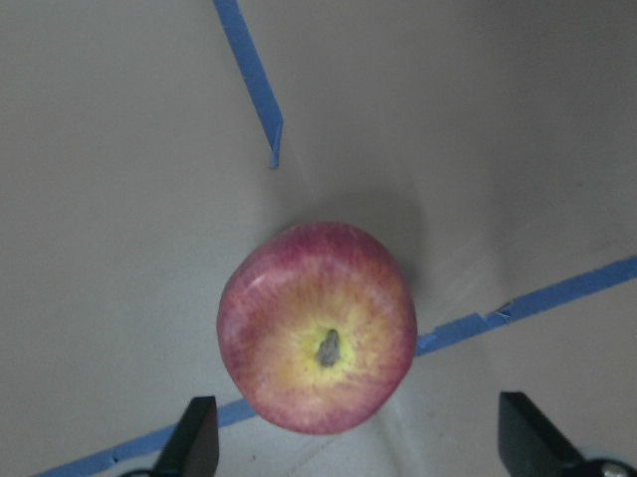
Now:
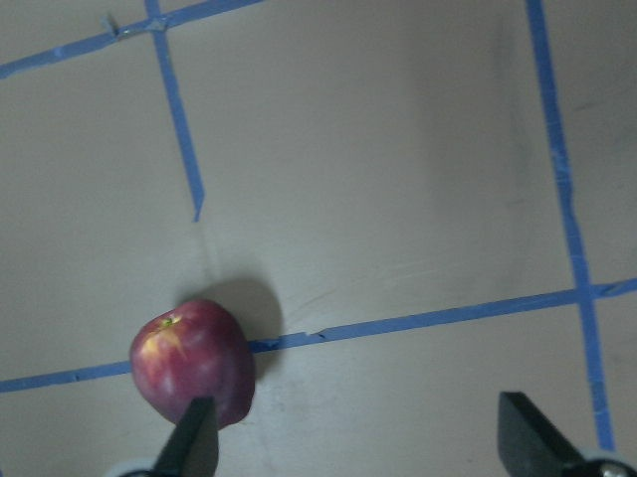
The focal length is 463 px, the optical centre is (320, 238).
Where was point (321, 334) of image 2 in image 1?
[506, 310]
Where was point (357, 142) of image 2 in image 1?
out of view
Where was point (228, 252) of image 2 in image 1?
[334, 208]
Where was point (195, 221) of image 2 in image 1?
[274, 167]
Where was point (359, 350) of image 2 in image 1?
[572, 324]
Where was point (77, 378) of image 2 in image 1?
[116, 457]
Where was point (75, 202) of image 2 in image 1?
[75, 175]
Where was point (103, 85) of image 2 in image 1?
out of view
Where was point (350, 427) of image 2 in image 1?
hidden
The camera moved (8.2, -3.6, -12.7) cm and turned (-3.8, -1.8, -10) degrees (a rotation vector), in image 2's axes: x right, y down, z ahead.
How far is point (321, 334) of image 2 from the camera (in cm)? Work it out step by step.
Match in image 1: (506, 310)
Lens distortion: small
Without the rotation = (506, 310) rotated by (3.8, 1.8, 10) degrees = (508, 312)
Parallax in x = 508 − 321 = 187 px
Pixels from centre = 508 − 320 = 188 px
Depth = (focal length × move right − pixels from centre × move ahead) ÷ parallax = (463 × 8.2 − 188 × (-12.7)) ÷ 187 = (3796.6 − (-2387.6)) ÷ 187 = 6184.2 ÷ 187 = 33.1 cm
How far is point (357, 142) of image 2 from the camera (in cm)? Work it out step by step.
Match in image 1: out of view, so can't triangulate
Depth by eye ≈ 30.9 cm
